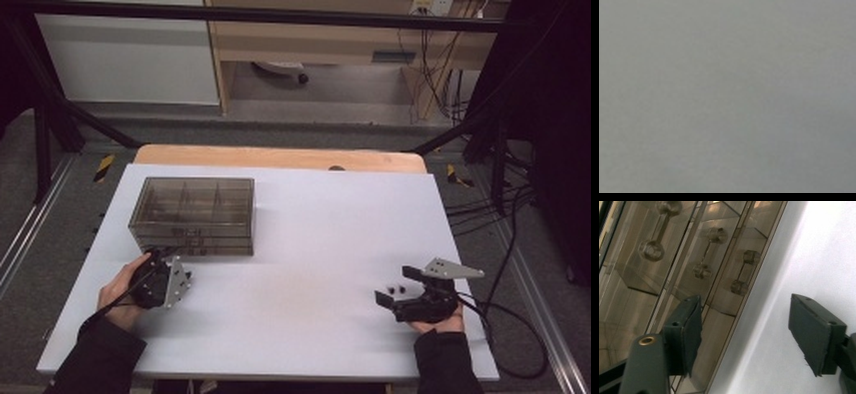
what is distance of the spot at x=746, y=162 to the camera
16.1cm
Is the spot at x=729, y=176 or the spot at x=658, y=33 the nearer one?
the spot at x=729, y=176
Quick one: depth of the spot at x=660, y=76?
20.9cm
What's the depth of the spot at x=679, y=23 in this frame?
24.7cm
What is the distance between the spot at x=679, y=23 and the spot at x=687, y=38, measured point to point?
2.0cm
So how far away from us is the spot at x=687, y=38 in this picture?
23.3cm
Using depth, how far is the spot at x=658, y=33 from the spot at x=729, y=176?
12.1cm
What's the z-distance of the spot at x=844, y=118 from the camera?
17.4cm
